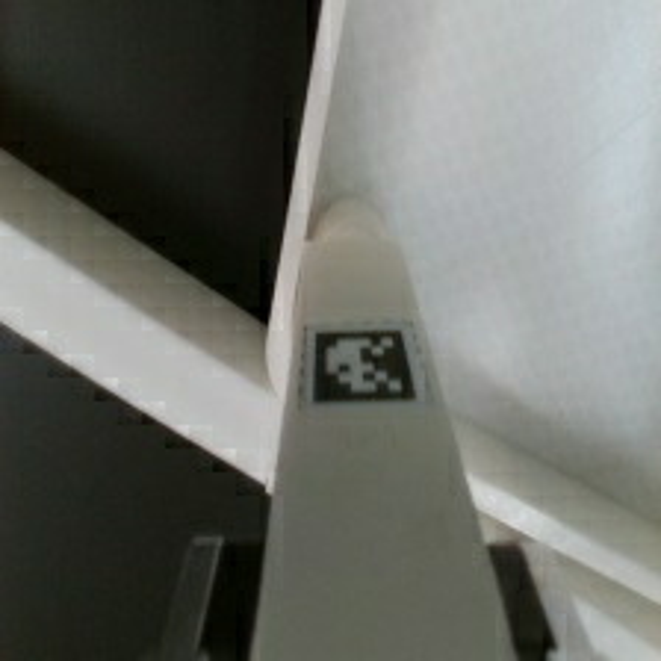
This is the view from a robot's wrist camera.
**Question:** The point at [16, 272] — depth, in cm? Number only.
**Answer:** 15.0

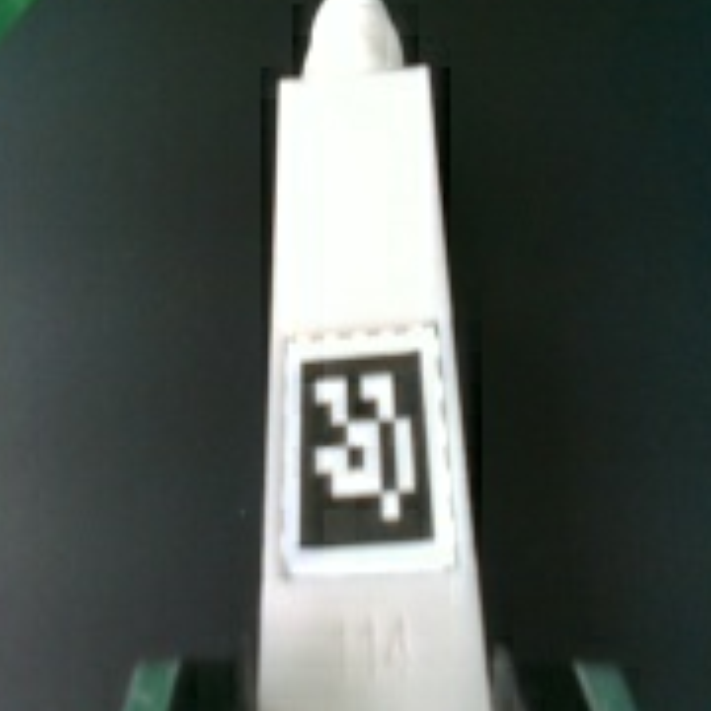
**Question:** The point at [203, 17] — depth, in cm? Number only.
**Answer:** 19.5

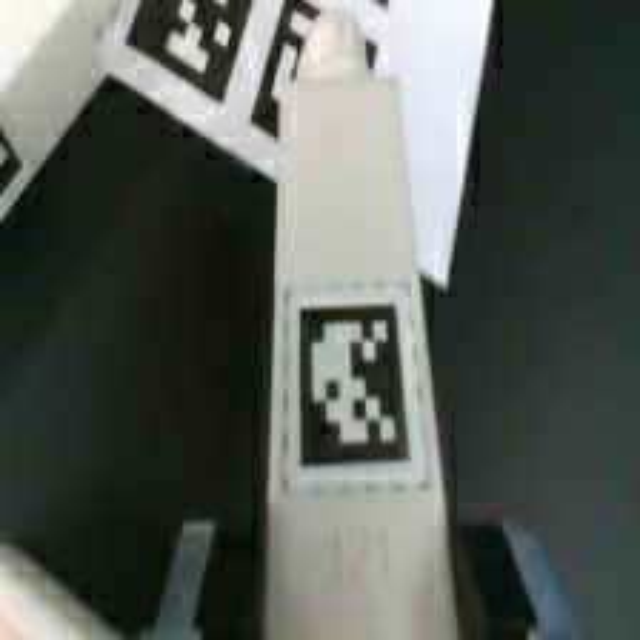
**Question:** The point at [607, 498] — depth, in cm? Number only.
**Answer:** 19.1

